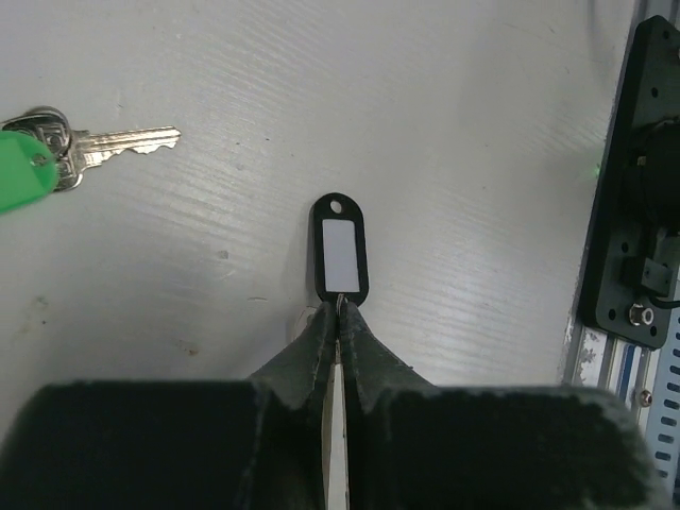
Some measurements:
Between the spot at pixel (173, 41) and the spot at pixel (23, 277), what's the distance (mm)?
It's about 95 mm.
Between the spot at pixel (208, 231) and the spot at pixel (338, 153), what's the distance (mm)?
It's about 62 mm.
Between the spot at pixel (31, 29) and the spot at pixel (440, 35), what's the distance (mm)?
It's about 162 mm.
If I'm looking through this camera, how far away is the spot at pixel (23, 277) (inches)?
Somewhere near 5.1 in.
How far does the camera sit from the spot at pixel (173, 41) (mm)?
It's 148 mm away.
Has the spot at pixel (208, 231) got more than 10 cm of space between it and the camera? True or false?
true
